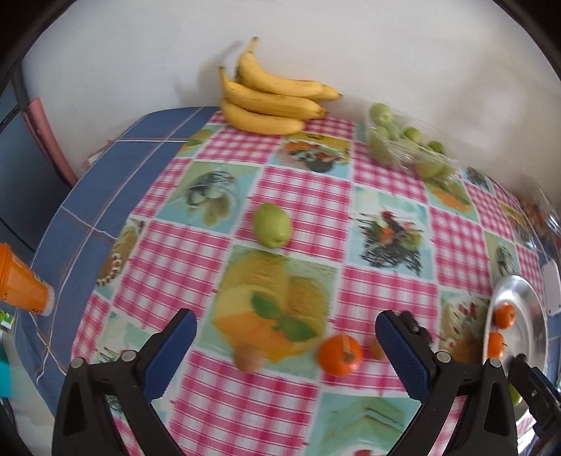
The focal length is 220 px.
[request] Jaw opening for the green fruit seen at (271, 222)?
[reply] 38 millimetres.
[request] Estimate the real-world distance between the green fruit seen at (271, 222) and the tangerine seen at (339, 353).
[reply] 133 millimetres.
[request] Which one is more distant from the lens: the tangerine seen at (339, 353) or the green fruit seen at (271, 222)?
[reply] The green fruit.
